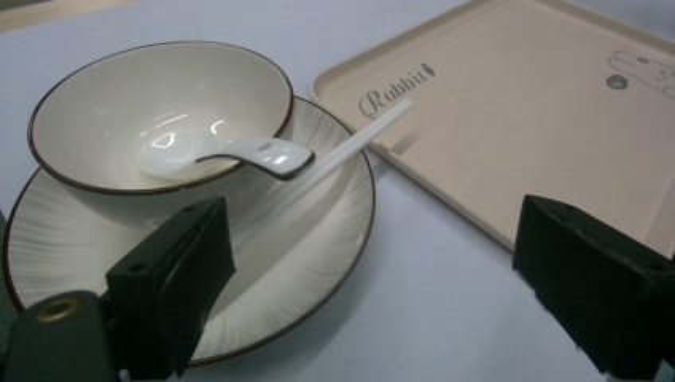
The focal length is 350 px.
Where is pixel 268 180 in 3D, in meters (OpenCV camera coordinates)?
(-0.031, -0.005, 0.160)

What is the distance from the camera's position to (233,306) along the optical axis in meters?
0.169

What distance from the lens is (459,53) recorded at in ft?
1.135

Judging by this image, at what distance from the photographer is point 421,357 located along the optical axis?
0.552ft

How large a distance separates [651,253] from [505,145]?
21.8cm

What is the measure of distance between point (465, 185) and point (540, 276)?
0.159m

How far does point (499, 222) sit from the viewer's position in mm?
220

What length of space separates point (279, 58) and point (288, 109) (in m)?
0.179

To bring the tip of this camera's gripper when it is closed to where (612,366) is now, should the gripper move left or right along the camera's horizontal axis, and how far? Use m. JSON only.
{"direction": "right", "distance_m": 0.043}

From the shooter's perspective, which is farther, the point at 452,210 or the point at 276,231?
the point at 452,210

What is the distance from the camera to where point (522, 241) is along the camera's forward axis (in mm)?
91

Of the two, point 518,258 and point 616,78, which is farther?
point 616,78

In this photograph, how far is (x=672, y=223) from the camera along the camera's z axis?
224mm

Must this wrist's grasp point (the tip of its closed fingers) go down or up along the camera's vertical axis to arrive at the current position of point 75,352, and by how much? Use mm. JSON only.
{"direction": "down", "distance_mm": 17}

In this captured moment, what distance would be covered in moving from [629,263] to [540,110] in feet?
0.918

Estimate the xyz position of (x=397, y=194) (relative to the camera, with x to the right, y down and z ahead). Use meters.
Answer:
(0.041, 0.003, 0.231)

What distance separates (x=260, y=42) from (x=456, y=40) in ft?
0.663

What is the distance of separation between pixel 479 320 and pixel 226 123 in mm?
181

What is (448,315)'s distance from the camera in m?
0.183

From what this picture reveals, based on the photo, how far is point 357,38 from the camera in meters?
0.351

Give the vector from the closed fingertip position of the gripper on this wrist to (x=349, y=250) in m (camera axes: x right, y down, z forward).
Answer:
(-0.004, 0.024, 0.060)

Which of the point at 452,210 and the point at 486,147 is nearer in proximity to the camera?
the point at 452,210

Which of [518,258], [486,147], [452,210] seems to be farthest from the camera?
[486,147]

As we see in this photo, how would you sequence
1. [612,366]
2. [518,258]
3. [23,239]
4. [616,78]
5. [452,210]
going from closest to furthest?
[612,366] → [518,258] → [23,239] → [452,210] → [616,78]

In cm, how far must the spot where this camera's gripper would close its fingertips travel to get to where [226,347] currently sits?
8.5

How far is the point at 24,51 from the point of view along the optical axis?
0.960ft

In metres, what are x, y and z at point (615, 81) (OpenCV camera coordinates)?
(0.277, -0.108, 0.338)
